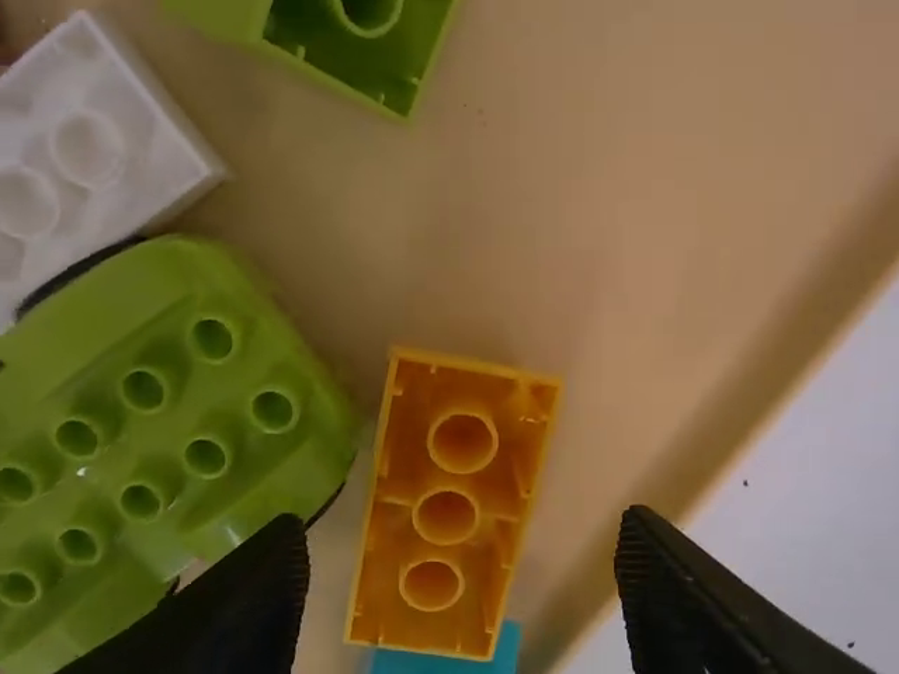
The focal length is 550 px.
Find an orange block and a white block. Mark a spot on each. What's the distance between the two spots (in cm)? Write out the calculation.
Orange block: at (445, 513), depth: about 11.1 cm
White block: at (92, 155), depth: about 9.4 cm
Offset across the image: about 9.1 cm
Depth offset = 11.1 - 9.4 = 1.7 cm
Total distance = sqrt(offset across the image^2 + depth offset^2) = sqrt(9.1^2 + 1.7^2) = 9.3 cm
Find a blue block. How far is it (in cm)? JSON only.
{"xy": [507, 652], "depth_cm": 12.5}
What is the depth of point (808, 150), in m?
0.114
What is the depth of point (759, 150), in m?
0.114
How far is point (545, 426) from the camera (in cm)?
10.5
